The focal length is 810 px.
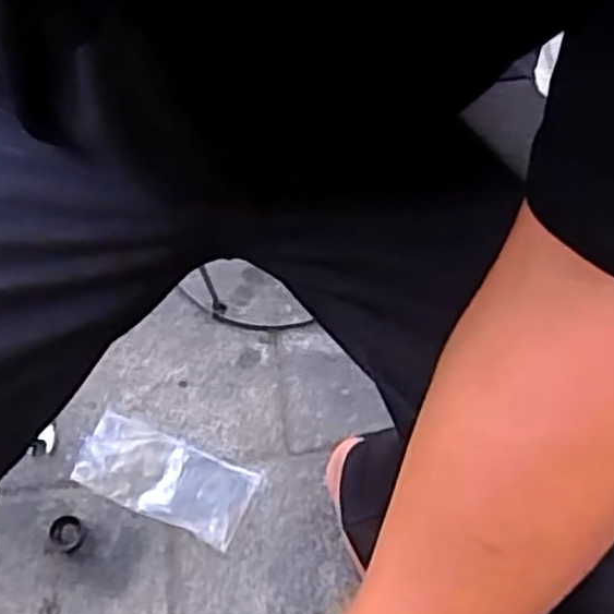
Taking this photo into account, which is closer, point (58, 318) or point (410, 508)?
point (410, 508)

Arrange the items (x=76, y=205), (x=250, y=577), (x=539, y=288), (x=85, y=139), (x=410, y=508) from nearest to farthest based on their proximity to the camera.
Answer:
1. (x=539, y=288)
2. (x=410, y=508)
3. (x=85, y=139)
4. (x=76, y=205)
5. (x=250, y=577)

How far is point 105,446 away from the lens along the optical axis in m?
0.854

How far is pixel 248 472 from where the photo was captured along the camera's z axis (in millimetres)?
836

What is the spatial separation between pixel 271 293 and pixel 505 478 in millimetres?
623

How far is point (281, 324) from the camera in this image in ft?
2.913

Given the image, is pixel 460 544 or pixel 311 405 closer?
pixel 460 544

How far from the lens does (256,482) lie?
2.733 feet

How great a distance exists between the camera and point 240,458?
843 millimetres

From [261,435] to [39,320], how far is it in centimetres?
39.4

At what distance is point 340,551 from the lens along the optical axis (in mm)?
809

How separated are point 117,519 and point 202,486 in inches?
3.51

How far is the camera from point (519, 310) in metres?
0.298

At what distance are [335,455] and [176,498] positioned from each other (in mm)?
173

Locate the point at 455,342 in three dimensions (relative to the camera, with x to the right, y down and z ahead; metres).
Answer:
(0.061, 0.015, 0.330)

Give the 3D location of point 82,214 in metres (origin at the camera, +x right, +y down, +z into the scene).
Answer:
(-0.130, -0.054, 0.473)

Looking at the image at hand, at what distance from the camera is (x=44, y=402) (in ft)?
1.812

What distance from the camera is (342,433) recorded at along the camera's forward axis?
0.838m

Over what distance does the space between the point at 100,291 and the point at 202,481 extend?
1.261 ft

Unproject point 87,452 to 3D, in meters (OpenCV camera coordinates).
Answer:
(-0.223, 0.147, 0.853)

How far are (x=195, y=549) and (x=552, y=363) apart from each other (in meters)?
0.603

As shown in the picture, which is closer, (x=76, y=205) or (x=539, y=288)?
(x=539, y=288)

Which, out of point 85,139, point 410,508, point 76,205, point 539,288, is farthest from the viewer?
point 76,205
